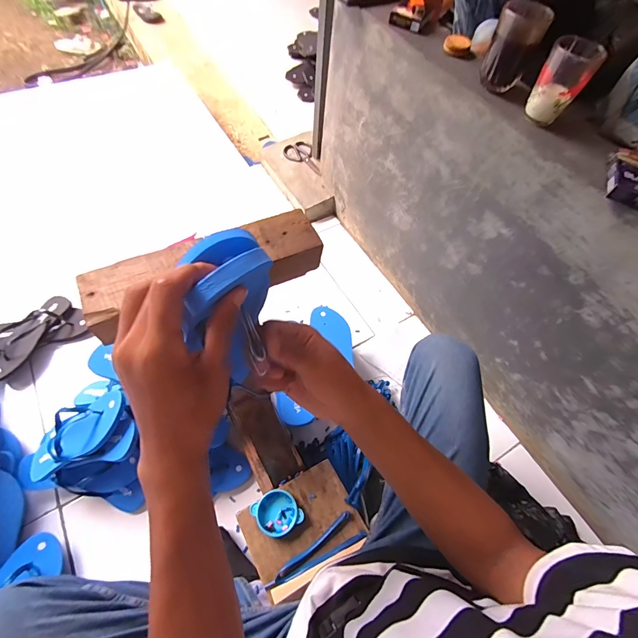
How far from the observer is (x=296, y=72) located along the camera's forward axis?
1.443 m

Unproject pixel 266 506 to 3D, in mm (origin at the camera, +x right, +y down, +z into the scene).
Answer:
(-94, 337, 617)

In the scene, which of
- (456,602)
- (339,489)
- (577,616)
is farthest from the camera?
(339,489)

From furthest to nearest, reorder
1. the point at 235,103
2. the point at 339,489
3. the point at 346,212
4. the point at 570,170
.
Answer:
the point at 235,103
the point at 346,212
the point at 339,489
the point at 570,170

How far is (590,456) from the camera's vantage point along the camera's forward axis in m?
0.642

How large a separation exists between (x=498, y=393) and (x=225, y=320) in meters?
0.754

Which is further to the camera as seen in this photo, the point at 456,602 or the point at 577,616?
the point at 456,602

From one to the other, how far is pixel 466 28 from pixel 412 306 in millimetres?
1119

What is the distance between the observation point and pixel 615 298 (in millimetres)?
497

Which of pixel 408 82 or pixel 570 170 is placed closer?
pixel 570 170

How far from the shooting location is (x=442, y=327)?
2.877 ft

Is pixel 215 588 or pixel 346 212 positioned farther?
pixel 346 212

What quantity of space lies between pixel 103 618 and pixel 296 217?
46.4cm

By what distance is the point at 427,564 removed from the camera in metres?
0.433

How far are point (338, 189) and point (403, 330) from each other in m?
0.480

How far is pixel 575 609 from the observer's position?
24.0 centimetres

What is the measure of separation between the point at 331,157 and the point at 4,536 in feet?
3.699

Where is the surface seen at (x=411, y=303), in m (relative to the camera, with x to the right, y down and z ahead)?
(0.258, -0.043, 0.954)

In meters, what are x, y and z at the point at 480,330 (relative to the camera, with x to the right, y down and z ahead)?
(0.356, 0.026, 0.755)

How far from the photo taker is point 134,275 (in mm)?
302

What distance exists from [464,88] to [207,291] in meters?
0.592

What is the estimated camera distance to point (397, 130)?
741 millimetres

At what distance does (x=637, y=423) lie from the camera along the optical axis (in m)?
0.544
